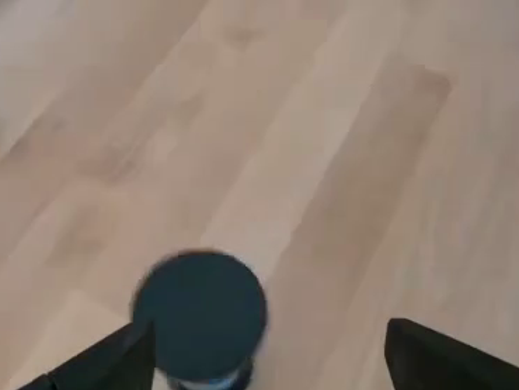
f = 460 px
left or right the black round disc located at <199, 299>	Left.
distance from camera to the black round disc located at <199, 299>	6.0 inches.
